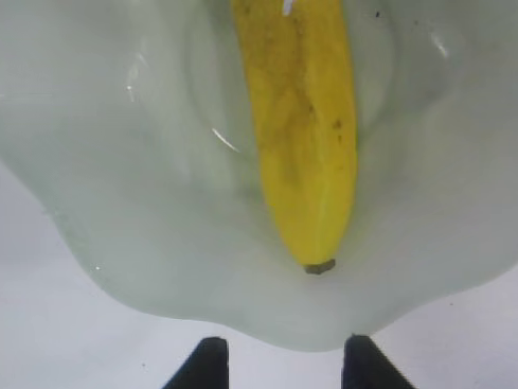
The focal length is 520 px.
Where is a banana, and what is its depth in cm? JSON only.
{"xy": [295, 52], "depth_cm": 18.3}
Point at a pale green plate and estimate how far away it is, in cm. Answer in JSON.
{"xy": [111, 101], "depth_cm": 22.5}
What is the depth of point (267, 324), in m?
0.24
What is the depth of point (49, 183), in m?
0.23
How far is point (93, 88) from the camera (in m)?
0.22
